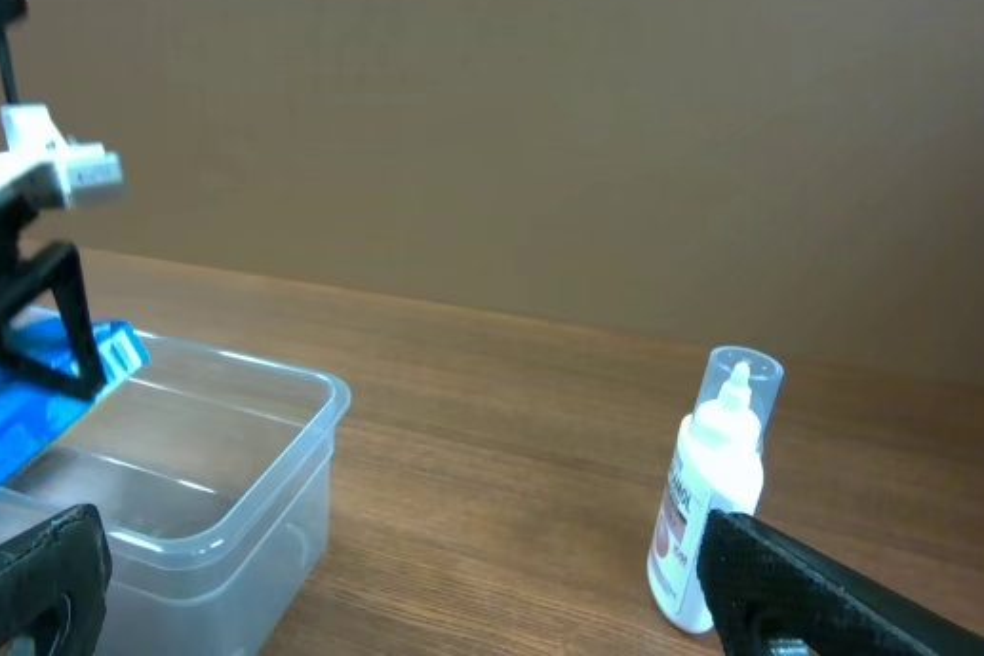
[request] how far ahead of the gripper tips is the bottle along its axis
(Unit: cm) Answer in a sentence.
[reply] Along the gripper's pointing direction, the bottle lies ahead of the fingertips by 14.2 cm.
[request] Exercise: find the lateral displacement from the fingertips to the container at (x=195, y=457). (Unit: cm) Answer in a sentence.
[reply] To line the gripper up with the container at (x=195, y=457), it needs to move 13.8 cm to the left.
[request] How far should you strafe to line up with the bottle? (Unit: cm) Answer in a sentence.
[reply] The left/right displacement of the bottle relative to the tool tip is 12.7 cm to the right.
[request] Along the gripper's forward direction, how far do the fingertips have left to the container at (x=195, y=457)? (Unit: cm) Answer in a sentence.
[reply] Only counting the approach direction, the container at (x=195, y=457) is forward of the fingertip plane by 23.0 cm.
